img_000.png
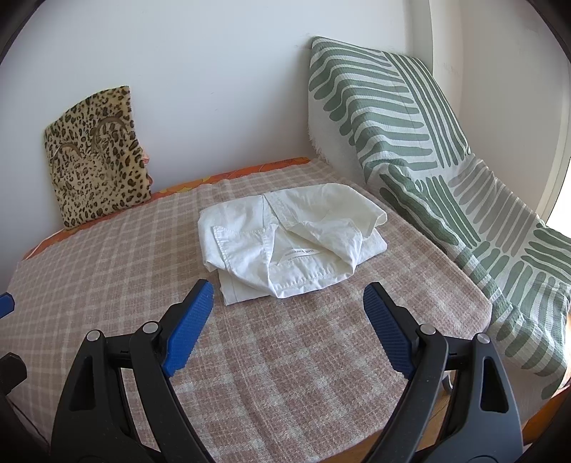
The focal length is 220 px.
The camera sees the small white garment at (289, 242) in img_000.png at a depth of 31.7cm.
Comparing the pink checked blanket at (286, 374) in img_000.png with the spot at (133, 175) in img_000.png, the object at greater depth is the spot at (133, 175) in img_000.png.
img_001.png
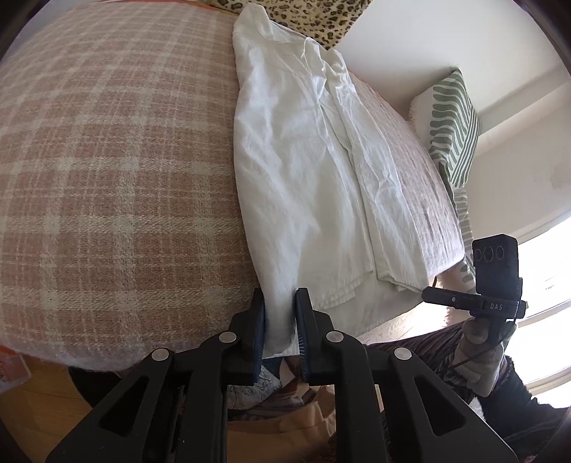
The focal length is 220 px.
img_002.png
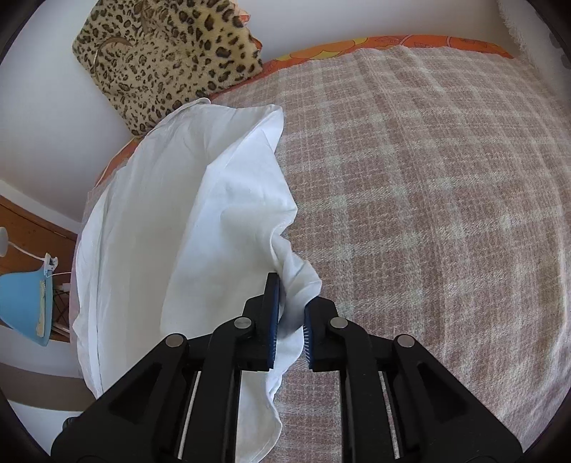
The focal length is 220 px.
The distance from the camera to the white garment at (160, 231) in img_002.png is 21.6cm.
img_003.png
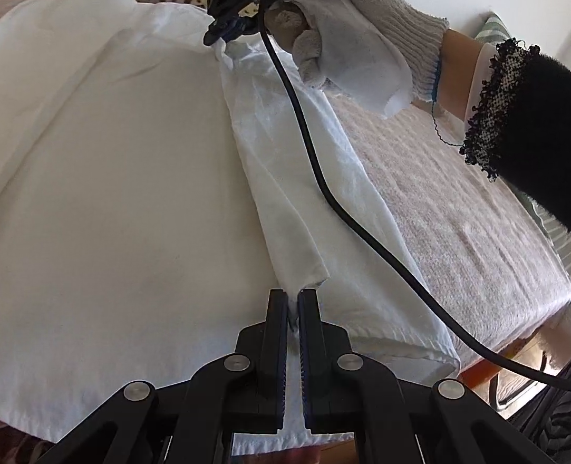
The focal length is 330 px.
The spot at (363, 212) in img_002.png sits 15.4cm from the camera.
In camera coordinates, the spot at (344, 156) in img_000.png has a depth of 58.2cm.
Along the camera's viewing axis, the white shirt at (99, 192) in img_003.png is 14.7cm out.
